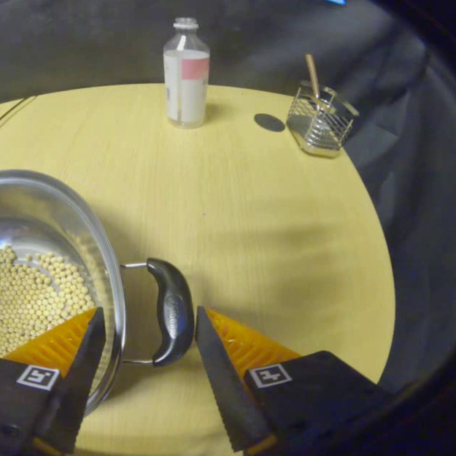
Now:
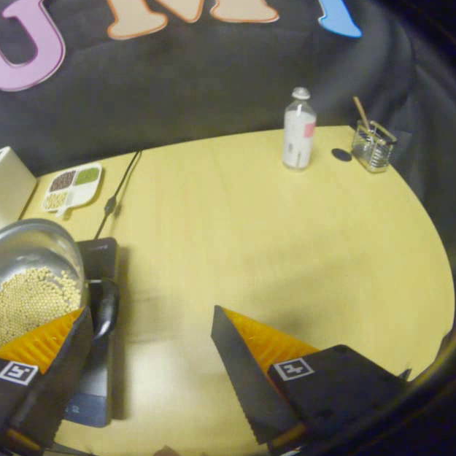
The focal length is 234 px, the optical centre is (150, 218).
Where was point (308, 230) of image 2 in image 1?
[136, 204]
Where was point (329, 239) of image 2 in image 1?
[163, 224]
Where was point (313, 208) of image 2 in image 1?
[166, 176]
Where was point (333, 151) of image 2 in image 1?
[258, 116]
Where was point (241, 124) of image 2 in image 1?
[145, 74]
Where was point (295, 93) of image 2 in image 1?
[178, 22]
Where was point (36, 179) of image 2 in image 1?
out of view
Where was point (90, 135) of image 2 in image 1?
out of view
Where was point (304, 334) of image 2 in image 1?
hidden
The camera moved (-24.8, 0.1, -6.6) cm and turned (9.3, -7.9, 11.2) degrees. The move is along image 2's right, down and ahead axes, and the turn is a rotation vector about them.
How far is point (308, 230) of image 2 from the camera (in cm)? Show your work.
Same point in image 1: (136, 204)
Lens distortion: too large to triangulate
Depth by eye ≈ 33.3 cm
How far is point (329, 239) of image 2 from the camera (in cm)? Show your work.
Same point in image 1: (163, 224)
Lens distortion: too large to triangulate
Depth by eye ≈ 31.0 cm
